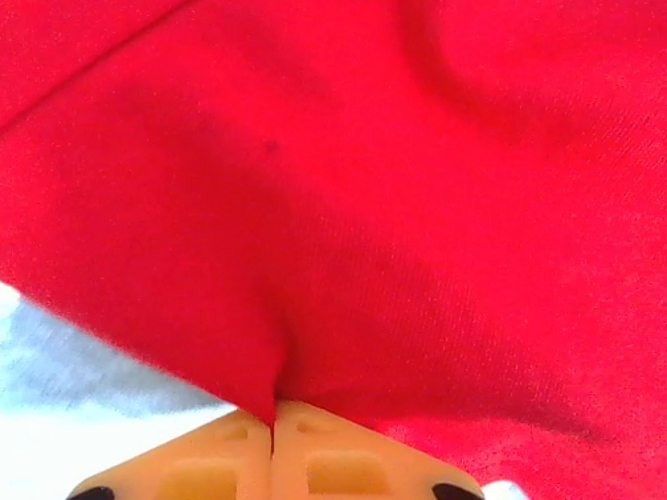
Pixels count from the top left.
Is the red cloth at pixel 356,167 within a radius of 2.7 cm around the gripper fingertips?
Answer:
Nope.
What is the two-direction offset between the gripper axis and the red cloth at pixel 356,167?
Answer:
Right 1.4 cm, up 4.6 cm.
